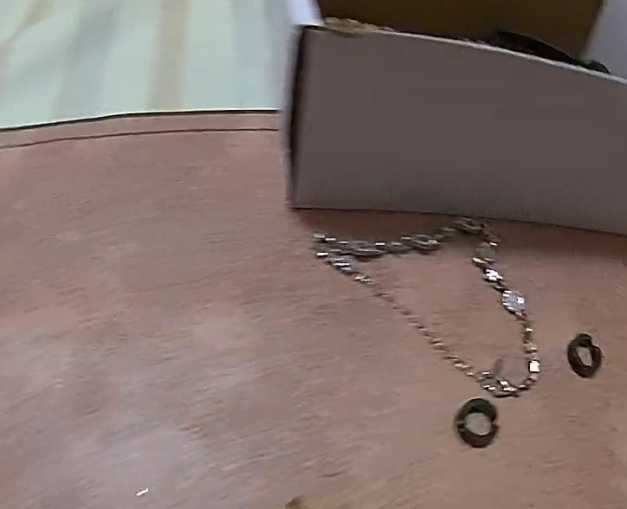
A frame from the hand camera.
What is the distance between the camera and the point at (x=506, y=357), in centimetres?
approx. 15.9 centimetres
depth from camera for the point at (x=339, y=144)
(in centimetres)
approx. 15.5 centimetres
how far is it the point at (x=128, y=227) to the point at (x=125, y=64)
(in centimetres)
approx. 9.5 centimetres
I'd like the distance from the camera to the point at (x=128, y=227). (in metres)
approx. 0.167 metres
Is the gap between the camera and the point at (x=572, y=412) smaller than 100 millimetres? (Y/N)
N
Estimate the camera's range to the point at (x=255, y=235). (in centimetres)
approx. 17.1 centimetres
